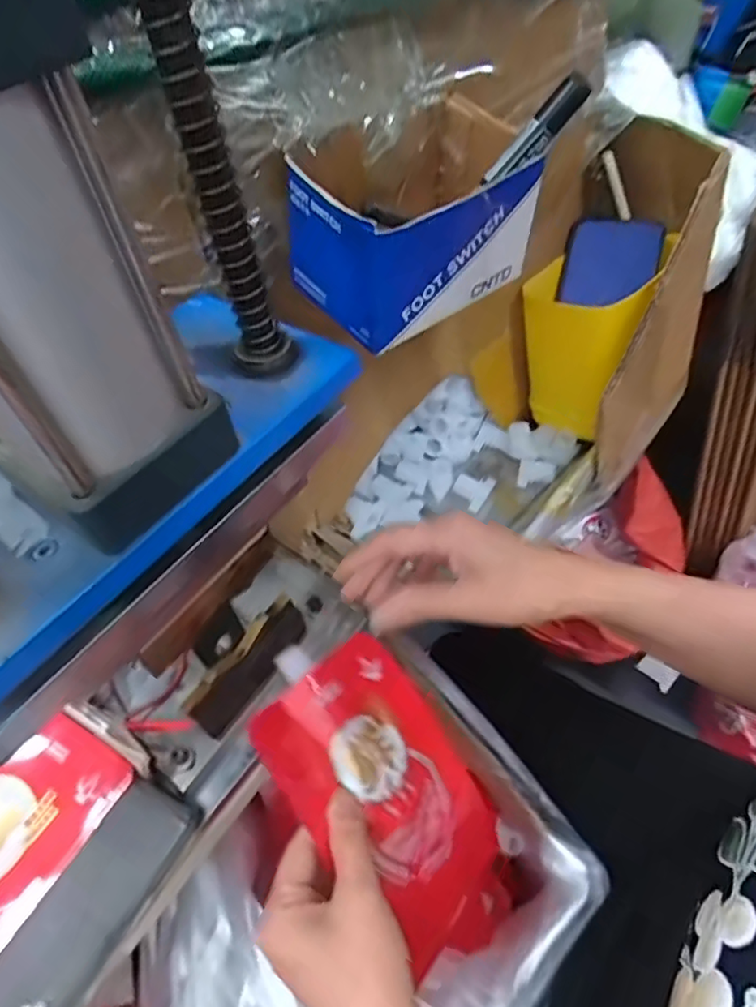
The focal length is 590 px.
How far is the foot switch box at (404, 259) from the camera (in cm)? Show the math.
Endpoints: (287, 235), (530, 235)
Real size ≈ 13.5 cm
Size in pixels = 530 - 287 = 243 px
Depth = focal length × real size / size in pixels = 590 × 13.5 / 243 = 32.8 cm
